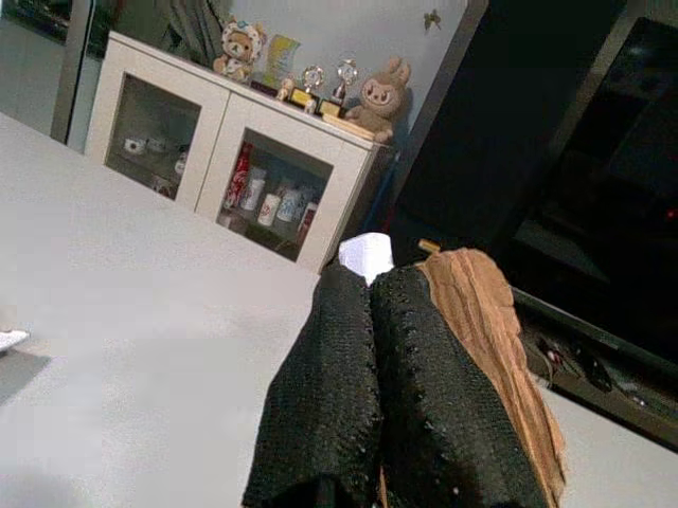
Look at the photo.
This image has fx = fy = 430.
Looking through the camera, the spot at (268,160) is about 107.5cm away.
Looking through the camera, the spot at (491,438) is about 5.7cm away.
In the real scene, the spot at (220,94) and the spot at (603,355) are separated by 113.4cm, point to point.
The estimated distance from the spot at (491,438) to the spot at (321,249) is 96.0cm.
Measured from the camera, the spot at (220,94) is 100.1cm away.
